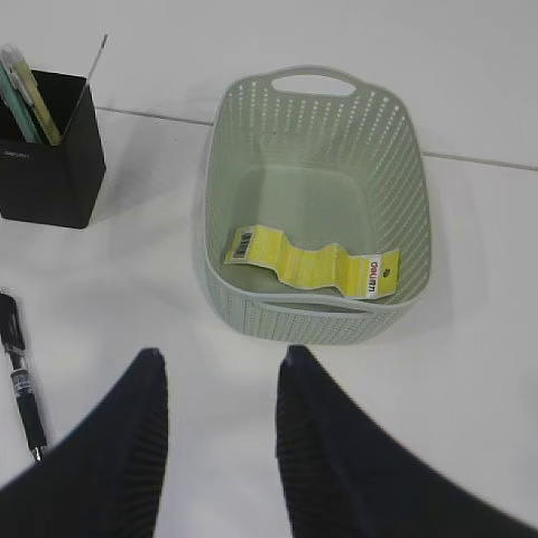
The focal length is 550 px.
Question: From the camera's own point of view, is the holder located at (42, 184) toward its right or left?
Answer: Left

Question: Suppose another picture is butted against this photo's left edge. Is the holder located at (42, 184) nearer that shared border than the opposite edge?
Answer: Yes

Question: Of right or left, which half of the picture contains the part of the yellow waste paper located at (361, 277)?
Answer: Right

